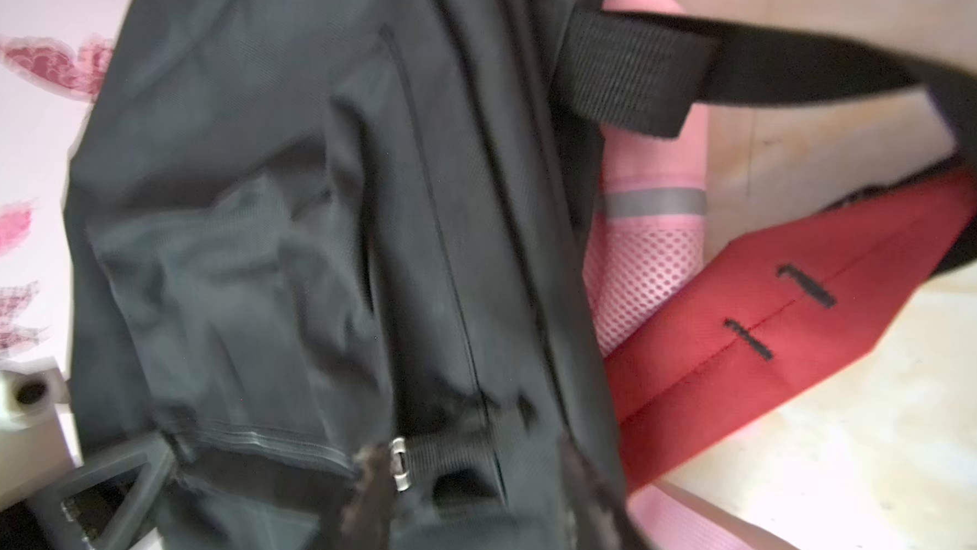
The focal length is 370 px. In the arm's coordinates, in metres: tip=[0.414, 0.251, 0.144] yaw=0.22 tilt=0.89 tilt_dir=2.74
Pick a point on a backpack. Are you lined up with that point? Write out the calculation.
Backpack: at (336, 165)
Where the gripper would land, going straight down: (566, 424)
Error right in the picture ≈ -0.068 m
Error up in the picture ≈ 0.081 m
Picture right, in the arm's axes = (cos(yaw), sin(yaw)) = (cos(0.22), sin(0.22)) = (0.976, 0.218)
Picture up, in the arm's axes = (-sin(yaw), cos(yaw)) = (-0.218, 0.976)
Move = error right · picture right + error up · picture up = -0.068 · (0.976, 0.218) + 0.081 · (-0.218, 0.976) = (-0.084, 0.064) m
Goal = tip + move = (0.414, 0.251) + (-0.084, 0.064) = (0.330, 0.315) m
Length of the move = √((-0.084)² + 0.064²) = 0.106 m
Lined up (within 0.02 m)? 0.106 ≥ 0.02, so no
